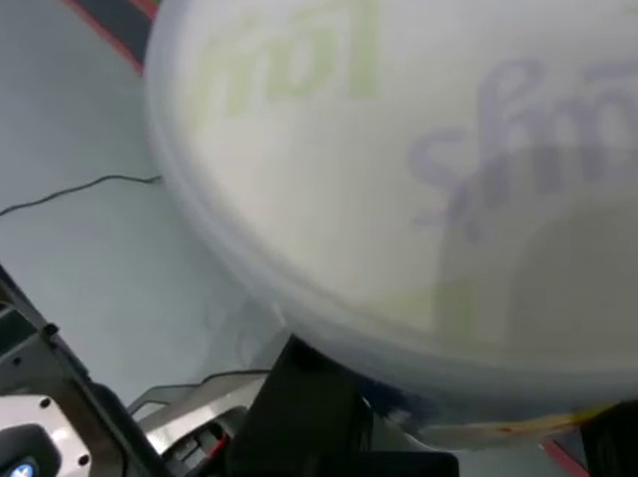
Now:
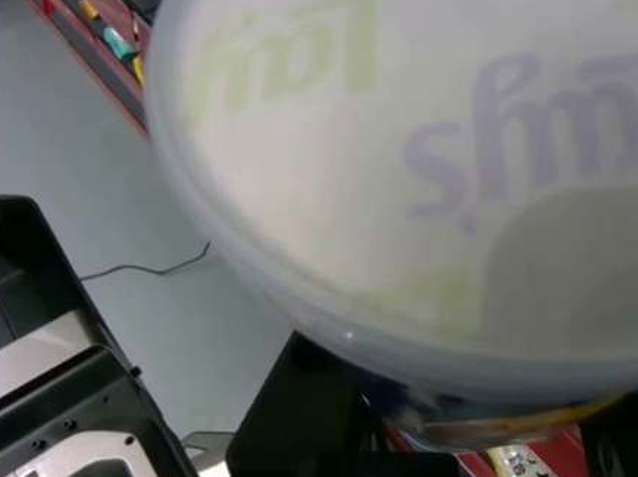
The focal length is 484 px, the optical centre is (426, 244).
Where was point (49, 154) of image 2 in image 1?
[2, 65]
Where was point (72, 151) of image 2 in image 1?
[29, 61]
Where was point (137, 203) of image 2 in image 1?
[111, 113]
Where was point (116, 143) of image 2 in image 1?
[78, 51]
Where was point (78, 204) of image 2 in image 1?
[46, 116]
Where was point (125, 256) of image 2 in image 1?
[106, 166]
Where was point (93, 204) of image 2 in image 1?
[62, 116]
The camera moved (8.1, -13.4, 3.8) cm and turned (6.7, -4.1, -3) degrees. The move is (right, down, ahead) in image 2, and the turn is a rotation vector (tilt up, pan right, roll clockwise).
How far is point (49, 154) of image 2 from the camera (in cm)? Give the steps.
Same point in image 1: (2, 65)
Lens distortion: small
Corrected for the turn = (2, 65) rotated by (-6.7, 4.1, 3) degrees = (81, 116)
Parallax in y = 116 - 154 = -38 px
Pixels from centre = 116 - 244 = -128 px
Depth = (focal length × move down - pixels from centre × move ahead) / parallax = (484 × (-13.4) - (-128) × 3.8) / (-38) = (-6485.6 - (-486.4)) / (-38) = -5999.2 / (-38) = 157.9 cm
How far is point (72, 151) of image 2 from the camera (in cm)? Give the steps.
Same point in image 1: (29, 61)
Lens distortion: small
Corrected for the turn = (29, 61) rotated by (-6.7, 4.1, 3) degrees = (104, 113)
Parallax in y = 113 - 151 = -38 px
Pixels from centre = 113 - 244 = -131 px
Depth = (focal length × move down - pixels from centre × move ahead) / parallax = (484 × (-13.4) - (-131) × 3.8) / (-38) = (-6485.6 - (-497.8)) / (-38) = -5987.8 / (-38) = 157.6 cm
